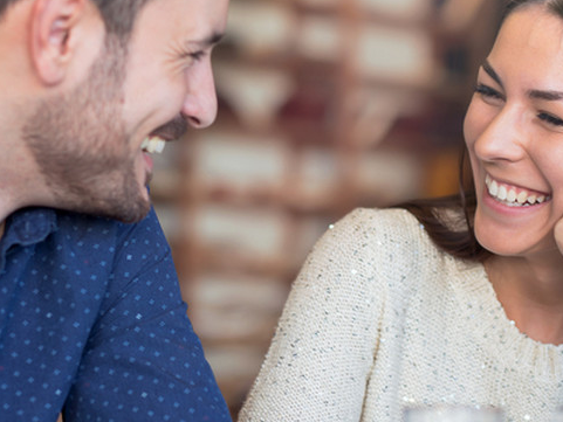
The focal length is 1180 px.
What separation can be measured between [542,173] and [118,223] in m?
0.58

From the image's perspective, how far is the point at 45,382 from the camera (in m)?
1.16

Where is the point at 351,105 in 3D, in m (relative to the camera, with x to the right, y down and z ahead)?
(0.28, -0.42, 4.70)

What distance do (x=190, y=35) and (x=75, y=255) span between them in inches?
10.2

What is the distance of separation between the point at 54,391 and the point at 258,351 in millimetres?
3185

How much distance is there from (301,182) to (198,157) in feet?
1.55

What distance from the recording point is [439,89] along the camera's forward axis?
4.94 m

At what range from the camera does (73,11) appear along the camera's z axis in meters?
1.07

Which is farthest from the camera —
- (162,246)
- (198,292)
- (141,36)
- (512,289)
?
(198,292)

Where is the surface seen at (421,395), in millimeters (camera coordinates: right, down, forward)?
(185, 245, 1579)

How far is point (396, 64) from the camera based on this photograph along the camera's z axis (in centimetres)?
495

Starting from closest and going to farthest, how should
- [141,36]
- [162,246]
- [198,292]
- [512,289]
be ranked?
[141,36] < [162,246] < [512,289] < [198,292]

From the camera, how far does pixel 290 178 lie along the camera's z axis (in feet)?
15.0

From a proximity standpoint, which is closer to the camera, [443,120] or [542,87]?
[542,87]

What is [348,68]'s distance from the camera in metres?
4.73

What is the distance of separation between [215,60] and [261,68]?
25 cm

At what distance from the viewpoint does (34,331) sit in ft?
3.86

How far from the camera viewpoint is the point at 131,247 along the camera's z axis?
1279 mm

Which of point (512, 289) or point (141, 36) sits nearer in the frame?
point (141, 36)

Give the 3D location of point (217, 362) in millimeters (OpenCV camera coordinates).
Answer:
(-229, 538, 4178)

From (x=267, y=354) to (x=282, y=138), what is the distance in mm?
3081

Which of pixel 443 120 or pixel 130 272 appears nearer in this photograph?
pixel 130 272

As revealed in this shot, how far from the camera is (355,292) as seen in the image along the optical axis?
155cm
